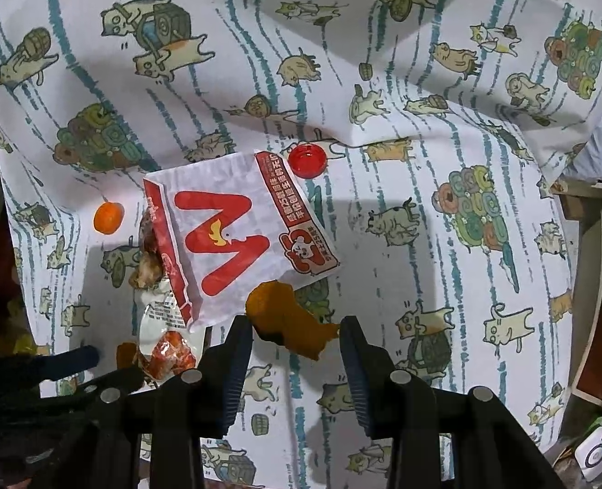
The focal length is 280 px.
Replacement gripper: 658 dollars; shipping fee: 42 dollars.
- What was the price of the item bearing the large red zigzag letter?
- The photo does not show what that item cost, so its price cannot be determined.
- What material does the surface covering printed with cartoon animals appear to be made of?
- Fabric
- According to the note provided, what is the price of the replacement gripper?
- 658 dollars
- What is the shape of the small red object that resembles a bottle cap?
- The small red object is round.
- Depth of the cloth at (387, 79) from the viewer in mm? Spell it out.
- two hundred three millimetres
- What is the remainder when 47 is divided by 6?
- The remainder when 47 is divided by 6 is 5.
